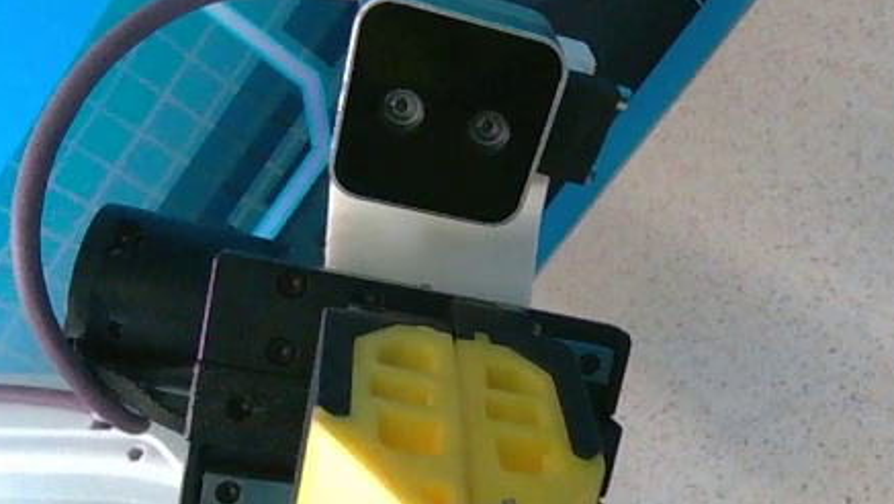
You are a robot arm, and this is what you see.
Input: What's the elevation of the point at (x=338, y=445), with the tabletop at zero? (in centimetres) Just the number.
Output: 35.3
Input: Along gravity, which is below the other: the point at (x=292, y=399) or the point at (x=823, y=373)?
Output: point at (x=823, y=373)
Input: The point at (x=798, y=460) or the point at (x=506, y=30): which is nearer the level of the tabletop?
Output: point at (x=798, y=460)
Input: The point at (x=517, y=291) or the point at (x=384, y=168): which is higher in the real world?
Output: point at (x=384, y=168)
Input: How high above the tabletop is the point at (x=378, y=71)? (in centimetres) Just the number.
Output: 36.5
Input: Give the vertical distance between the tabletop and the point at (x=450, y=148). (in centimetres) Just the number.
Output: 34.4
